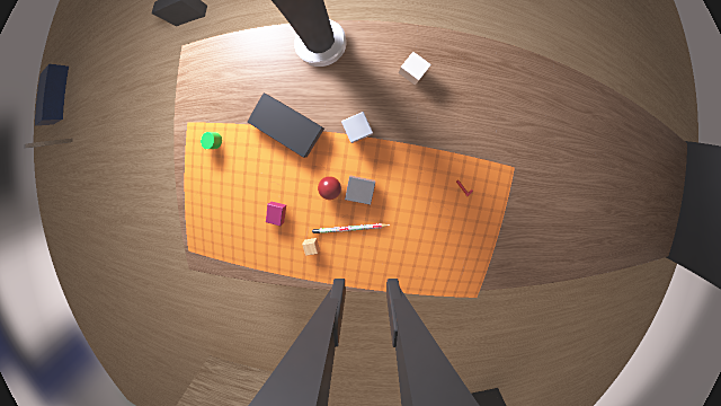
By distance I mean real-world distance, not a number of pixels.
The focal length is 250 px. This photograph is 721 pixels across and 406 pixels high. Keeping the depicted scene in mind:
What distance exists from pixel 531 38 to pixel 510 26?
140mm

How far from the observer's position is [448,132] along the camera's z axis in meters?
0.41

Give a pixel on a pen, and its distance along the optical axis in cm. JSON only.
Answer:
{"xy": [348, 228], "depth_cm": 44.0}

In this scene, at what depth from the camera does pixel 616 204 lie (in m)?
0.42

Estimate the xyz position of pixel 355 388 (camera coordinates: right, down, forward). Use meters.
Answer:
(-0.037, 1.361, 1.466)

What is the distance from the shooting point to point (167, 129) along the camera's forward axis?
1.08 m

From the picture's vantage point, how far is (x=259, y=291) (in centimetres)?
128.1

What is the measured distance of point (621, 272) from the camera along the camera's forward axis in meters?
1.24

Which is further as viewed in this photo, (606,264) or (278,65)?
(606,264)

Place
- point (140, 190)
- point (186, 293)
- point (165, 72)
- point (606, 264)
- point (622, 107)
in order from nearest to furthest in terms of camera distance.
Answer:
point (622, 107) → point (606, 264) → point (165, 72) → point (140, 190) → point (186, 293)

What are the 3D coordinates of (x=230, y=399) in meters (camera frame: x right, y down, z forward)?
(-0.866, 1.309, 1.118)

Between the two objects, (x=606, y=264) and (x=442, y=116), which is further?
(x=606, y=264)

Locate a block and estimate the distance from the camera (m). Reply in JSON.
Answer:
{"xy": [359, 190], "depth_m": 0.409}

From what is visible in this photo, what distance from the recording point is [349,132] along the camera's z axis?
0.37m

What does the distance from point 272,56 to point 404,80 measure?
246 mm

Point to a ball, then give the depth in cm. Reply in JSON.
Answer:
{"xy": [329, 187], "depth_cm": 39.3}

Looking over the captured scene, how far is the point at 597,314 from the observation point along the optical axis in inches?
52.34

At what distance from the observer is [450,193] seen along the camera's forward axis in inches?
16.92

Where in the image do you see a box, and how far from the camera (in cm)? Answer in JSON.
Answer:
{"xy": [285, 125], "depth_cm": 38.5}

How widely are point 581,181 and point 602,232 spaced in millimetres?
195

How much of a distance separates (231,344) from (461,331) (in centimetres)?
157.2
